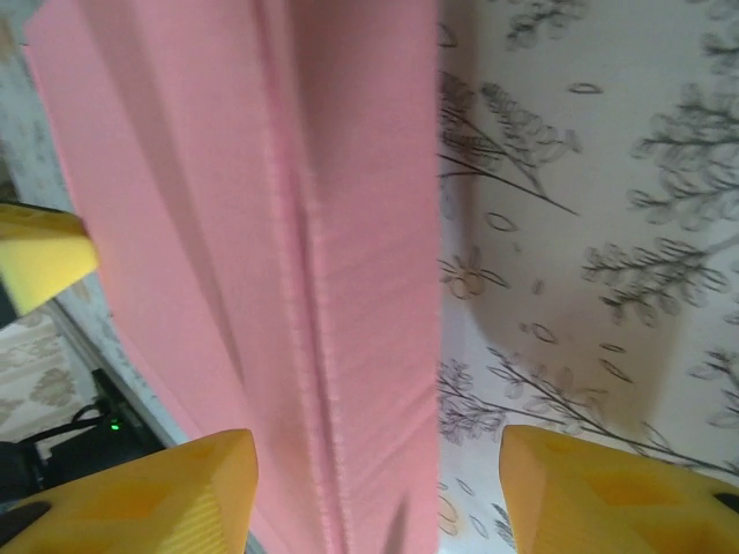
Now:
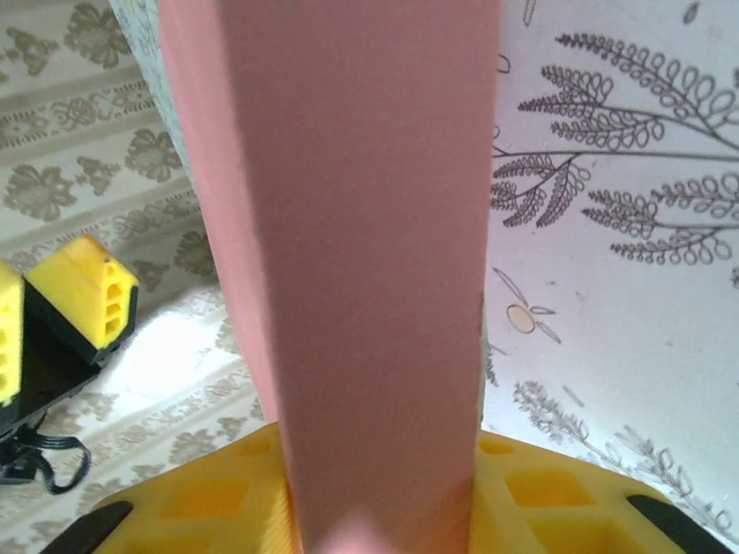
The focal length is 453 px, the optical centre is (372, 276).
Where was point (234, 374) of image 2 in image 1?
[15, 349]
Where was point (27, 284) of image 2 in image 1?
out of view
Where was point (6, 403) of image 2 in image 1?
out of view
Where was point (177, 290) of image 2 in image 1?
out of view
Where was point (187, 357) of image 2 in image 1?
out of view
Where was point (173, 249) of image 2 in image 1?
out of view
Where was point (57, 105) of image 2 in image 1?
out of view
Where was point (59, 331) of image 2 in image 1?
out of view
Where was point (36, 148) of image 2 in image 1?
out of view
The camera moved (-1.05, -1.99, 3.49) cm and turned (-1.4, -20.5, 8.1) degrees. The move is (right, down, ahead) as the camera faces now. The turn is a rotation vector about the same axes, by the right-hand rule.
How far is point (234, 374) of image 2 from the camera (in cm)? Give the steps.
In image 1: (15, 349)
Lens distortion: small
Corrected for the turn = (15, 349) rotated by (1.4, 20.5, -8.1) degrees = (237, 357)
Shift in y = 357 - 374 = -17 px
Pixels from centre = 357 - 276 = 81 px
Depth = (focal length * move down - pixels from centre * move ahead) / shift = (453 * (-1.99) - 81 * 3.49) / (-17) = (-901.47 - 282.69) / (-17) = -1184.16 / (-17) = 69.7 cm
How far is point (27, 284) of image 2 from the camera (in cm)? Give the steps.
In image 1: out of view, so can't triangulate
Depth by eye ≈ 24.5 cm
